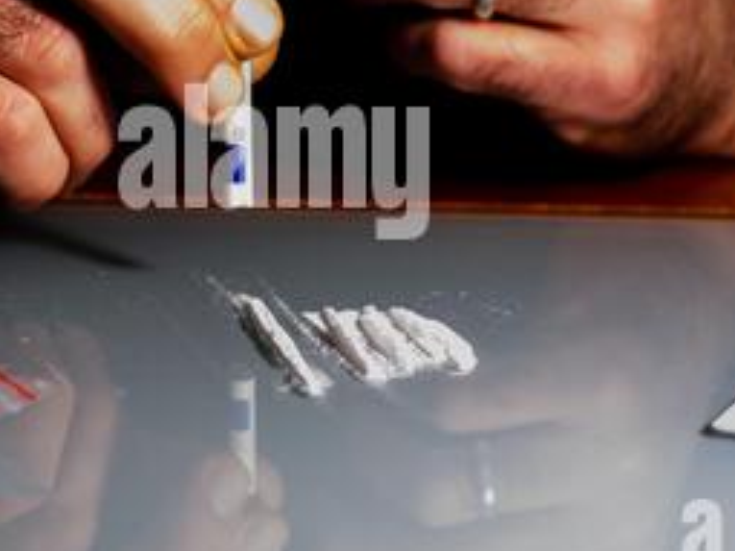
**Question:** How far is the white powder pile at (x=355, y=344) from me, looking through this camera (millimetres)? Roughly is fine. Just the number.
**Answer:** 538

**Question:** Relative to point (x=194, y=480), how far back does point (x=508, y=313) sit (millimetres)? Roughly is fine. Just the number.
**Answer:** 97

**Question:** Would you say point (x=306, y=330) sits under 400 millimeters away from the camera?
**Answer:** No

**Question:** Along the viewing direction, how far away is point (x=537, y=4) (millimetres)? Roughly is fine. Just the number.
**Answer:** 692

